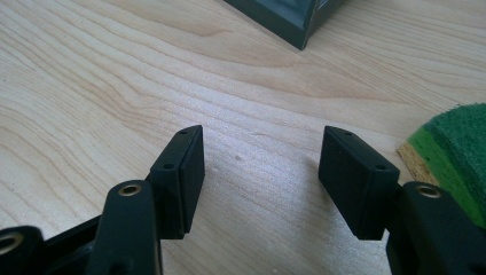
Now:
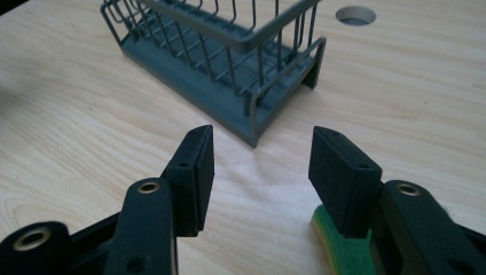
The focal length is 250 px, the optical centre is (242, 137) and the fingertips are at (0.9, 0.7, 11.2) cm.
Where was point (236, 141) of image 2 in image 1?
[276, 40]
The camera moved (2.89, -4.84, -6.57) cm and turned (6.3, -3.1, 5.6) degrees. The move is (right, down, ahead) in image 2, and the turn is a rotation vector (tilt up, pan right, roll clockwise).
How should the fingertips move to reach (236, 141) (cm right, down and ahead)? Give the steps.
Match in image 1: (276, 40)
Lens distortion: small
With the camera's turn undone = (276, 40) rotated by (-6.3, 3.1, -5.6) degrees = (280, 66)
Disparity in y = 66 - 141 = -75 px
Pixels from centre = 66 - 137 = -71 px
Depth = (focal length · move down - pixels from centre · move ahead) / disparity = (250 · (-4.84) - (-71) · (-6.57)) / (-75) = (-1210 - 466.47) / (-75) = -1676.47 / (-75) = 22.4 cm
Right of the camera = (x - centre x) · depth / focal length = (236 - 242) · 22.4 / 250 = -0.5 cm
Down from the camera = (y - centre y) · depth / focal length = (141 - 137) · 22.4 / 250 = 0.4 cm
Offset = (right, down, depth) - fingertips = (-0.5, 0.4, 22.4) - (0.9, 0.7, 11.2) = (-1.4, -0.3, 11.2) cm
Would the fingertips close on that exact spot? no
